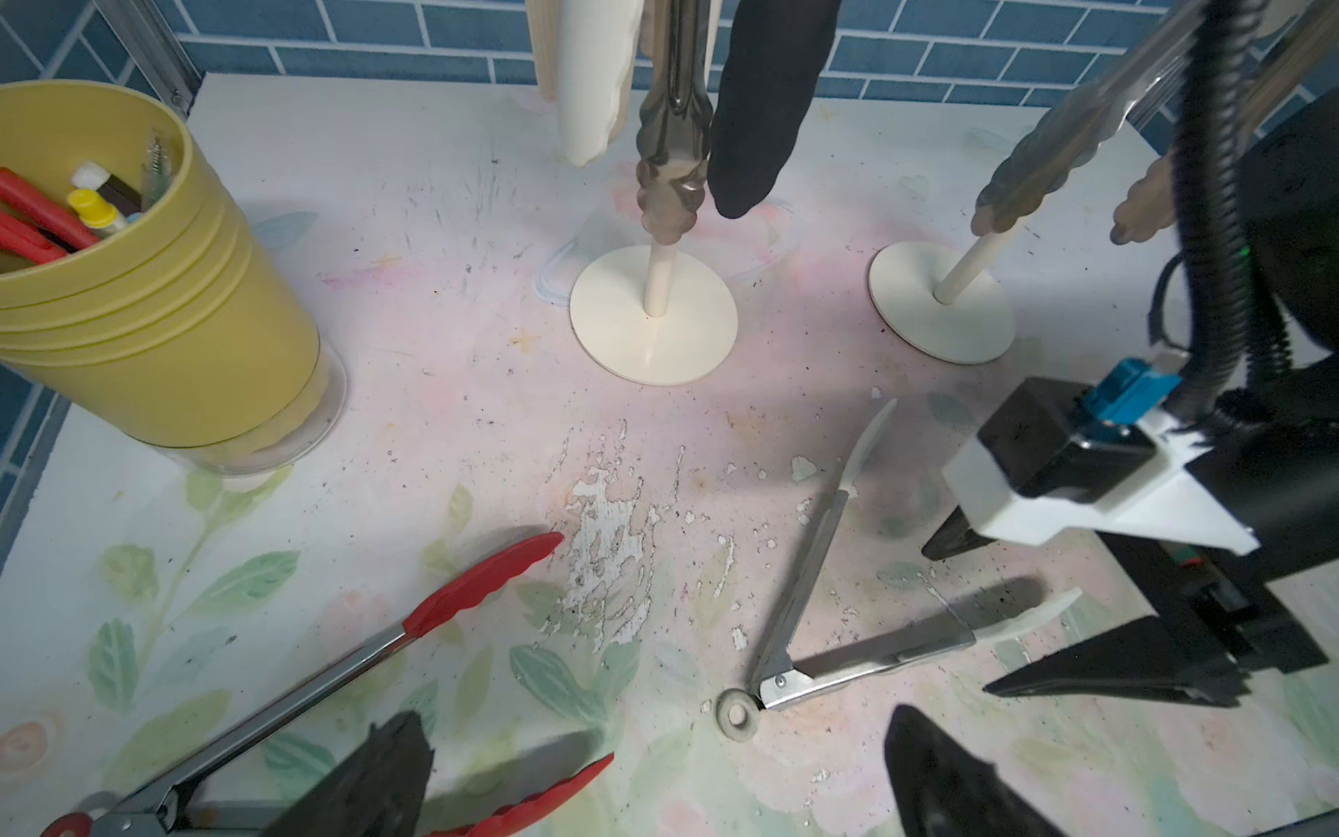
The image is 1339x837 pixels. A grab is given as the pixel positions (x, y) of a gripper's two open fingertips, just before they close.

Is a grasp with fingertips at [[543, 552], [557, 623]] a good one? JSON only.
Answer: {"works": false, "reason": "finger_hits_object"}

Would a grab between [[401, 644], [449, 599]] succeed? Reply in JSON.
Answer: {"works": false, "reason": "finger_hits_object"}

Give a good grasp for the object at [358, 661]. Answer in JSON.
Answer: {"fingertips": [[416, 596], [437, 647]]}

